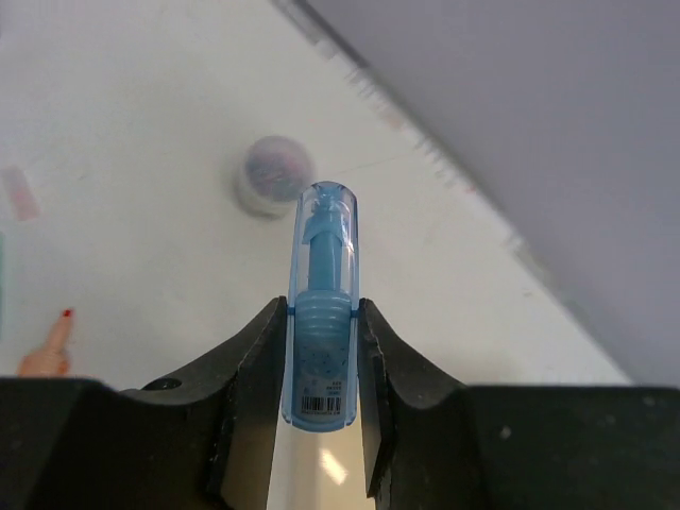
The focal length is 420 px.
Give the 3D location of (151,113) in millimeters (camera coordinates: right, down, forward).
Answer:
(-163, -128, 357)

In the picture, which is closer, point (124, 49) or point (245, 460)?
point (245, 460)

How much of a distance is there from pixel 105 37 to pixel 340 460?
0.415 metres

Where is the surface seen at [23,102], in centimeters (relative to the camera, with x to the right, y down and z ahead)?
(-24.9, -12.5, 32.3)

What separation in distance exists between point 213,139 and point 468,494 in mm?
382

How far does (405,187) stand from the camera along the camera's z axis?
43.4 cm

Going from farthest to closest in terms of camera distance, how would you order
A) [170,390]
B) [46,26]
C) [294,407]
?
[46,26] → [294,407] → [170,390]

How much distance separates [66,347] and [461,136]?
0.418 metres

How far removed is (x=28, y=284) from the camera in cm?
29.8

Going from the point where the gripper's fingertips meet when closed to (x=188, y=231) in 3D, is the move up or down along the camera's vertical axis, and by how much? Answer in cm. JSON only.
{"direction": "up", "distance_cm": 4.2}

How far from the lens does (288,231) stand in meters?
0.378

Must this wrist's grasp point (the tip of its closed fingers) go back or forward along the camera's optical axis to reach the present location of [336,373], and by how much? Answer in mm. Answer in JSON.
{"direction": "back", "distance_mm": 19}

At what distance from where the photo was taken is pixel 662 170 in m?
0.345

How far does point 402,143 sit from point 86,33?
1.005ft

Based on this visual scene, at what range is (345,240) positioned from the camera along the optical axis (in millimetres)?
143

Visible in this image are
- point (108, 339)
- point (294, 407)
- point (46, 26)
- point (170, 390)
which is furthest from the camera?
point (46, 26)

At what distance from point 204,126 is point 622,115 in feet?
1.159

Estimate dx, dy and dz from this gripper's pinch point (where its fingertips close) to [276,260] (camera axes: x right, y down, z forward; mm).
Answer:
(-50, -17, 219)

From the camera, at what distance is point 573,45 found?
0.324m

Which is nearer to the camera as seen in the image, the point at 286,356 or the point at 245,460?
the point at 245,460

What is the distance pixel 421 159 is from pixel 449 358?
0.211 meters

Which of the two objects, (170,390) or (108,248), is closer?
(170,390)

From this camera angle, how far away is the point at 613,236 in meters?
0.418

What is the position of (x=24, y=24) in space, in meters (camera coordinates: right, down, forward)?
(-0.257, -0.192, 0.336)

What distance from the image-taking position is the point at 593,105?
345 millimetres

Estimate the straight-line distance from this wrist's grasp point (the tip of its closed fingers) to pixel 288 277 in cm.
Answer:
22.3

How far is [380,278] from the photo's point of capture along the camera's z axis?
401mm
